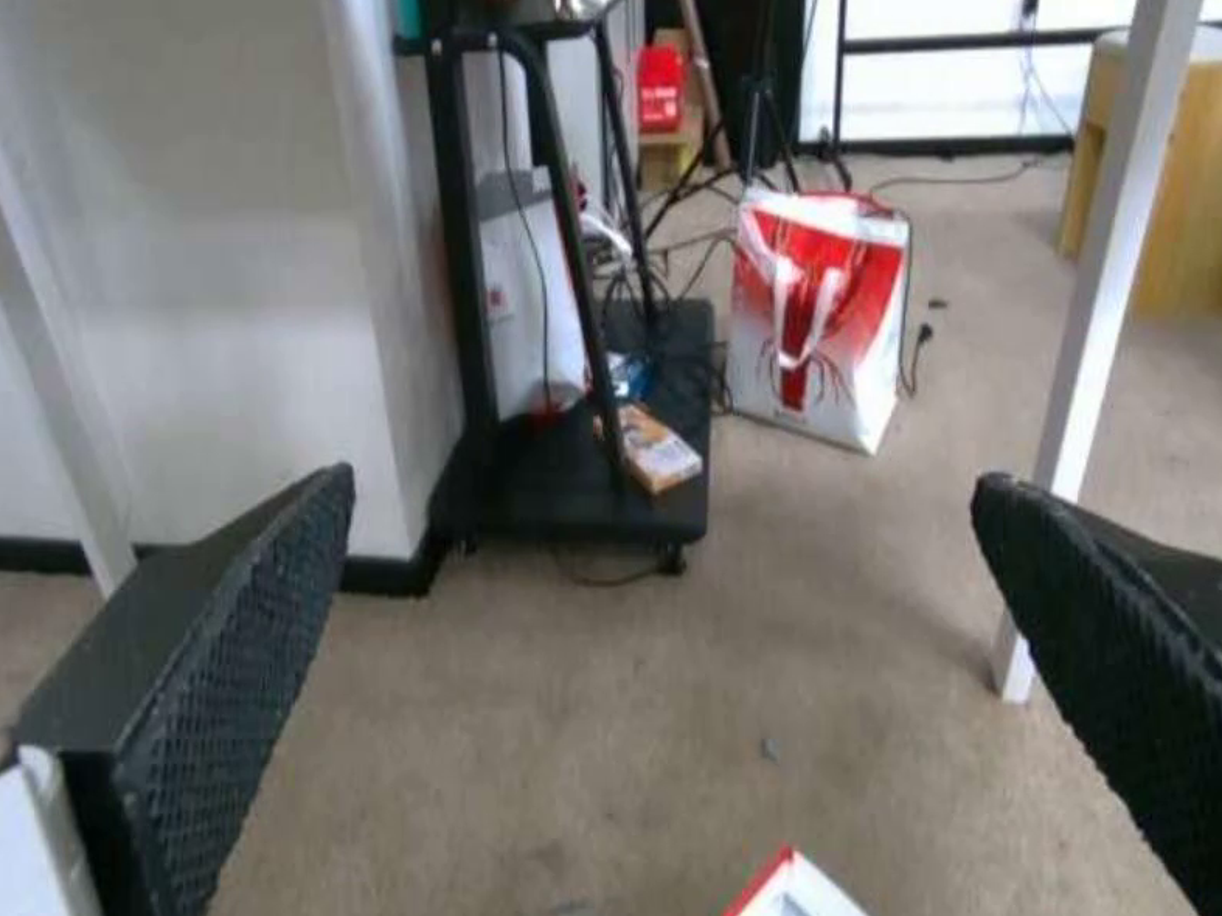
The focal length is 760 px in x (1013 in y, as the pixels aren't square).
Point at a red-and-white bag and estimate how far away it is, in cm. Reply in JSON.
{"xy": [823, 256], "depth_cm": 122.8}
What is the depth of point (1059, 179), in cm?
238.4
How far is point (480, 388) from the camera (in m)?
1.088
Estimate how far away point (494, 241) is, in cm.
108.8
